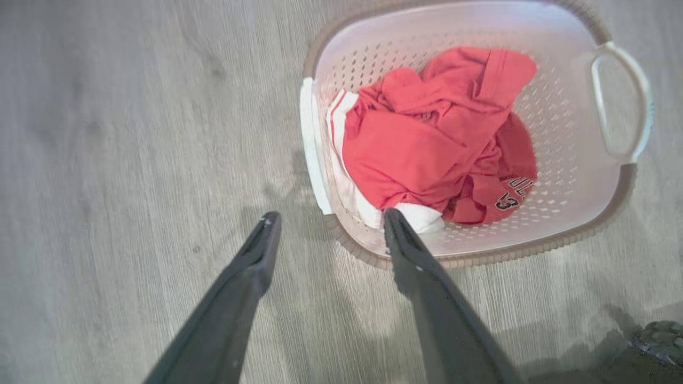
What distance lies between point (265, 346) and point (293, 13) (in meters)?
0.48

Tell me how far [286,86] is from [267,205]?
172 mm

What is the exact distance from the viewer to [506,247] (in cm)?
23.6

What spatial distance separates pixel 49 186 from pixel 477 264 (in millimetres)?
578

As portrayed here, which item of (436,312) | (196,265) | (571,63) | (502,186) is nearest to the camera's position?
(436,312)

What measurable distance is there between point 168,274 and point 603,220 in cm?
51.2

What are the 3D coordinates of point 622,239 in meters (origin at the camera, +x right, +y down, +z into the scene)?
(0.438, 0.086, 0.383)

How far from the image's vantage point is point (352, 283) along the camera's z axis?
1.218 ft

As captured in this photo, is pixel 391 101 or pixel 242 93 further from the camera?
pixel 242 93

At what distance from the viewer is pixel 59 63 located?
0.37m

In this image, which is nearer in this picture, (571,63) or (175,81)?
(571,63)

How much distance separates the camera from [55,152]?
36.8 cm

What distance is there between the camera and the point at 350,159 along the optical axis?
0.30 meters

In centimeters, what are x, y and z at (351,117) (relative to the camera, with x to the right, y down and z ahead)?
(1.3, -8.1, 31.5)

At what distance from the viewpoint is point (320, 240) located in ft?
1.21

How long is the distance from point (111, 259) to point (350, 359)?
374 mm

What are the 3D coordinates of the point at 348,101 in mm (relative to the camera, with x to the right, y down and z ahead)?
(9, -99, 312)

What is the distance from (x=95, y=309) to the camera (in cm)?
36.3

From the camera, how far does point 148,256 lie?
366mm

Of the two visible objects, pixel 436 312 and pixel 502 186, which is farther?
pixel 502 186

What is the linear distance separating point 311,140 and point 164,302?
34.1 cm

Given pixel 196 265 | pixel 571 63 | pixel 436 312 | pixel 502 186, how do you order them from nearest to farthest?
pixel 436 312 → pixel 571 63 → pixel 502 186 → pixel 196 265

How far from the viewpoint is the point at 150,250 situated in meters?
0.37
